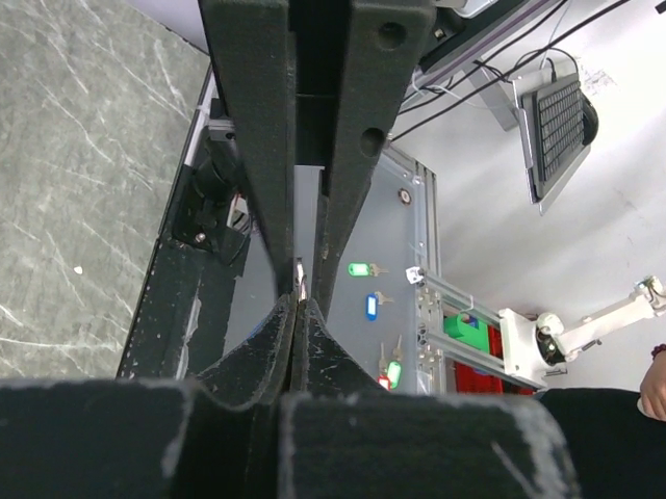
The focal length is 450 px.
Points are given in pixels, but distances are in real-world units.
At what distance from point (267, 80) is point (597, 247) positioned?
5.808 feet

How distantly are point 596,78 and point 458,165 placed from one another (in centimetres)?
37.0

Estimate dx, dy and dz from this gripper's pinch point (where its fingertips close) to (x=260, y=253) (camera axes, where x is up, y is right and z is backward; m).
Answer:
(0.013, -0.098, -0.522)

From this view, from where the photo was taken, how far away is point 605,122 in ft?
3.539

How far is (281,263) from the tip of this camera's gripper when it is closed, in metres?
0.018

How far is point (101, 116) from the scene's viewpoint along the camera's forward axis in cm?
57.6

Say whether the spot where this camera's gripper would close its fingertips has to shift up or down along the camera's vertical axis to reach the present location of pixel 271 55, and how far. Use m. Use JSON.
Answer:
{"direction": "up", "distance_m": 0.070}

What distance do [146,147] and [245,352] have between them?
0.587 metres

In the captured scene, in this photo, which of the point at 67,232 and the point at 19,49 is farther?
the point at 19,49

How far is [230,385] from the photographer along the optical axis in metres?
0.076

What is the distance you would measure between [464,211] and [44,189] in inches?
47.19

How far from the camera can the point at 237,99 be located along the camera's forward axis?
12.8cm

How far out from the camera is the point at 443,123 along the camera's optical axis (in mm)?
1080

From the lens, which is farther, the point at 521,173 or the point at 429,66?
the point at 521,173

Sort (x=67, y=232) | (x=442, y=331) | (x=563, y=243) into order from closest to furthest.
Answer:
(x=67, y=232) → (x=442, y=331) → (x=563, y=243)

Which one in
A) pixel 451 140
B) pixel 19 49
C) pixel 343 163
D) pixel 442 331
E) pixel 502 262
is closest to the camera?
pixel 343 163

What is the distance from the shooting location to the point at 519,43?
0.727 metres

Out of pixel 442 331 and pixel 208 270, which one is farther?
pixel 442 331

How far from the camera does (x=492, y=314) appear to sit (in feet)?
3.371

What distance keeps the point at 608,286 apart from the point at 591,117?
1239 mm

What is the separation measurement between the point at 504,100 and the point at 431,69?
0.445 feet

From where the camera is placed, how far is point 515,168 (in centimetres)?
124.4

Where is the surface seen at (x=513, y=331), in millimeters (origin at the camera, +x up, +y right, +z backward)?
(-180, 395, -995)

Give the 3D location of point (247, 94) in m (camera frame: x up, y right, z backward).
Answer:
(0.044, -0.024, -0.127)

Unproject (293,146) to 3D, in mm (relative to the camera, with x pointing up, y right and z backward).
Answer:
(33, -12, -142)

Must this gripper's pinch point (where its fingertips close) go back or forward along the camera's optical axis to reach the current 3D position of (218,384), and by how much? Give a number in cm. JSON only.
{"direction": "back", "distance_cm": 7.2}

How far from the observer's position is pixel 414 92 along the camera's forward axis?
79.1 cm
